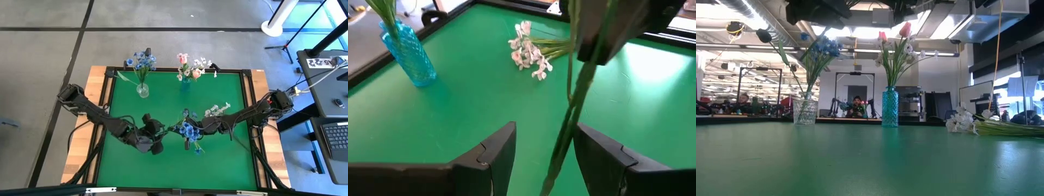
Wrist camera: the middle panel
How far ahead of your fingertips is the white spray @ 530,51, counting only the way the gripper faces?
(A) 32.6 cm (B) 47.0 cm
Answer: A
